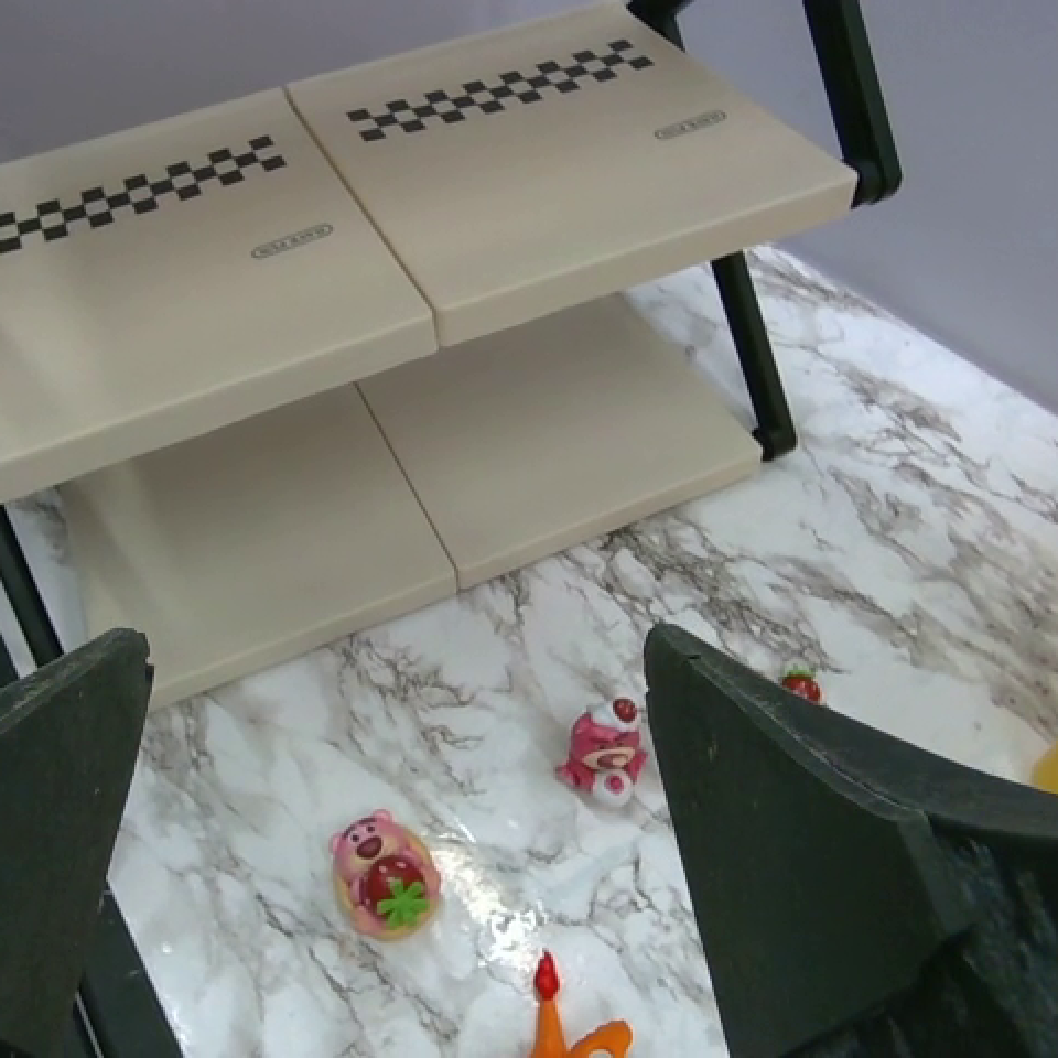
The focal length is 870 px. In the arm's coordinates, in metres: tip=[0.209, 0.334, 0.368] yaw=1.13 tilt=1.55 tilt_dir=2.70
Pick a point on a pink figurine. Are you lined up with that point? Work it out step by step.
Pink figurine: at (605, 750)
Spot straight below the gripper: (456, 1021)
Offset right in the picture ≈ 0.083 m
Offset up in the picture ≈ 0.117 m
Picture right, in the arm's axes = (cos(yaw), sin(yaw)) = (cos(1.13), sin(1.13)) = (0.427, 0.904)
Picture up, in the arm's axes = (-sin(yaw), cos(yaw)) = (-0.904, 0.427)
Move = offset right × picture right + offset up × picture up = 0.083 × (0.427, 0.904) + 0.117 × (-0.904, 0.427) = (-0.070, 0.125) m
Goal = tip + move = (0.209, 0.334) + (-0.070, 0.125) = (0.139, 0.459) m
Length of the move = √((-0.070)² + 0.125²) = 0.143 m
Lined up (within 0.02 m)? 0.143 ≥ 0.02, so no
